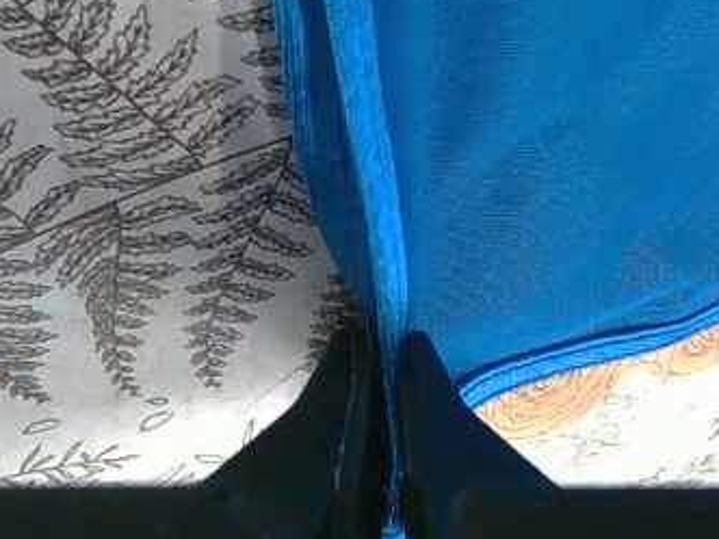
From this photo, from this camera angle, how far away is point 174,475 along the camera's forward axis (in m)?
0.16

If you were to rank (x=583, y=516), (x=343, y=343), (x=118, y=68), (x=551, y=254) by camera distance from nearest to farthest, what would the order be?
(x=583, y=516) < (x=118, y=68) < (x=343, y=343) < (x=551, y=254)

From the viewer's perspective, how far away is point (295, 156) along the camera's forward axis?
121 mm

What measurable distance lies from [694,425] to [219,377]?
0.443 ft

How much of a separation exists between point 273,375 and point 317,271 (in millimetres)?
21

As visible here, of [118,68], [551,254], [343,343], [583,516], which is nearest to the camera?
[583,516]

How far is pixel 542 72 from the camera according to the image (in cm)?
13.2

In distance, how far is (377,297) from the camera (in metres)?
0.13

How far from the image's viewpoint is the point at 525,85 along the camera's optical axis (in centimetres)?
13.2

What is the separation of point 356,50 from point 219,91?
1.7cm

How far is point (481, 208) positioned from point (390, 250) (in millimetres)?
21

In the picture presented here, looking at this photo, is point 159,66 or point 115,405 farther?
point 115,405

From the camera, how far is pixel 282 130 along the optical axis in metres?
0.12

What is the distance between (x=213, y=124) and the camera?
0.11 m

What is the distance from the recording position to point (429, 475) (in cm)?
8.7

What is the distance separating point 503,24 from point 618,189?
46 mm

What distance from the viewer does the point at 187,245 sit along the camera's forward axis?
0.12 metres

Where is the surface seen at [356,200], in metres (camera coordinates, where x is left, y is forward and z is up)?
(0.000, 0.125, 0.009)

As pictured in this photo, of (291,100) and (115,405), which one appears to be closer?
(291,100)

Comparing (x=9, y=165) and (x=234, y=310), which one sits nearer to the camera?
(x=9, y=165)

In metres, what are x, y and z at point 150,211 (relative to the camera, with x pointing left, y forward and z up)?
(0.026, 0.118, 0.007)

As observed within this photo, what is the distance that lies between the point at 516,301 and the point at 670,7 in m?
0.06

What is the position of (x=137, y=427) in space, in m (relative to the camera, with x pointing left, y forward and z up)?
(0.033, 0.144, -0.024)
